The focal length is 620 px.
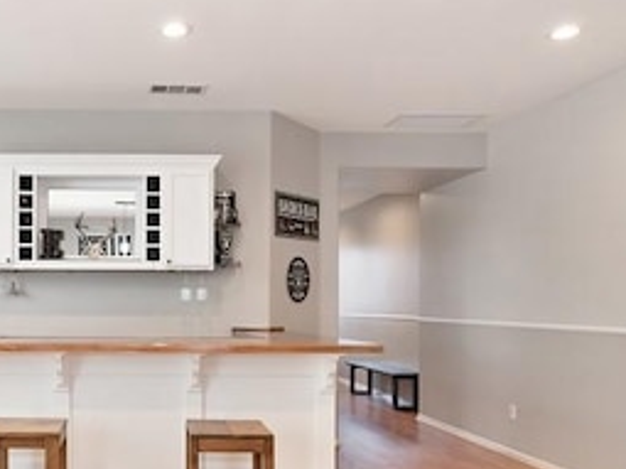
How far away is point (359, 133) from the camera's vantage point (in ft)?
19.7

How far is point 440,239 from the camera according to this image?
677cm

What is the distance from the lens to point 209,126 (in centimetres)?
502

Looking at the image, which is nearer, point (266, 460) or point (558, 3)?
point (266, 460)

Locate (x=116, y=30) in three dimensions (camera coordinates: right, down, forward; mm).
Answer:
(-1096, -1111, 3406)

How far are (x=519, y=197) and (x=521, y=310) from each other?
90 cm

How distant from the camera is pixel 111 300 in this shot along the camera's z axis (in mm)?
4640

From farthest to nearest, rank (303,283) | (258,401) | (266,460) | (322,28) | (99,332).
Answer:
(303,283) > (99,332) > (322,28) > (258,401) > (266,460)

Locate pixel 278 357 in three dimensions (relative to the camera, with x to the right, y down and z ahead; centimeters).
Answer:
(-20, 63, 318)

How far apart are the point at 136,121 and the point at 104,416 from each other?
264 centimetres

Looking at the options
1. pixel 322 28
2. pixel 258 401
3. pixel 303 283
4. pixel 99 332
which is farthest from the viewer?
pixel 303 283

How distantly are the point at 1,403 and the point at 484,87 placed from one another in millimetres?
3915

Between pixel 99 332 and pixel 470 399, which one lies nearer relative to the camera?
pixel 99 332

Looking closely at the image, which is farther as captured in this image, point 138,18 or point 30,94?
point 30,94

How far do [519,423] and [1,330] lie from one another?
13.5 feet

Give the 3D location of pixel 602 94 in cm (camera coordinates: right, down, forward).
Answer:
(176, -86, 502)

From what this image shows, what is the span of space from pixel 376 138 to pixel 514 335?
78.9 inches

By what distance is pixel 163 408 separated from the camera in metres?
3.01

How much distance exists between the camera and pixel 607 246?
485cm

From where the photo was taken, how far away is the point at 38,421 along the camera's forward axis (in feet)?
8.73

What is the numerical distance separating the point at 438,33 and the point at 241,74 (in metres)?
1.17

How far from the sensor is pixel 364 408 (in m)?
7.46

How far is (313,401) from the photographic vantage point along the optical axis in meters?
3.22
